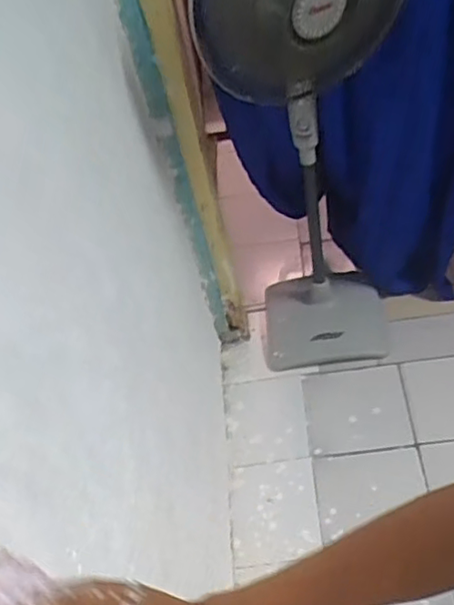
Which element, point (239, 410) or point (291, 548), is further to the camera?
point (239, 410)

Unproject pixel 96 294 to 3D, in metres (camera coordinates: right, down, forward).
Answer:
(-0.347, -0.004, 1.720)

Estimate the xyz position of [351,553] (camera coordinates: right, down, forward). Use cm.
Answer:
(9.2, 18.6, 41.6)

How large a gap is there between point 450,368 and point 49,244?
1.134m

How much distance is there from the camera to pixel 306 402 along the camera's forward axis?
1697 mm

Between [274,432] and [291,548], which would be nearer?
[291,548]

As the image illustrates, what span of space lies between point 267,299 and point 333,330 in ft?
0.737

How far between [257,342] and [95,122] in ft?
2.479

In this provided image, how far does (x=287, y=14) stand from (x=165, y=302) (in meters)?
0.771

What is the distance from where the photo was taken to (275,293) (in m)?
1.918

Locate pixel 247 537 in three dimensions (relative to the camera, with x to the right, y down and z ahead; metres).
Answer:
(0.053, 0.613, 1.493)

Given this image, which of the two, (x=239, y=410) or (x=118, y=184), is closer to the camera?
(x=118, y=184)

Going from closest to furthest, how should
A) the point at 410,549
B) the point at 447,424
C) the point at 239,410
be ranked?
1. the point at 410,549
2. the point at 447,424
3. the point at 239,410

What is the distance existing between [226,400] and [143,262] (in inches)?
17.97

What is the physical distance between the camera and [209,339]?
182.2 centimetres

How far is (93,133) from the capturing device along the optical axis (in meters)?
1.447

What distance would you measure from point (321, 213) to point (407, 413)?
608 millimetres

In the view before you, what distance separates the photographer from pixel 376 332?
1816 mm

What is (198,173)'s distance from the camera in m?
1.640

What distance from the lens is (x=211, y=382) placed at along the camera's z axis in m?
1.816

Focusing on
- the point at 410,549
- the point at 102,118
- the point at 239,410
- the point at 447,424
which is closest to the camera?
the point at 410,549

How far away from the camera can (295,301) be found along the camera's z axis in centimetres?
189.6

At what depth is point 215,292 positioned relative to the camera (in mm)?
1772
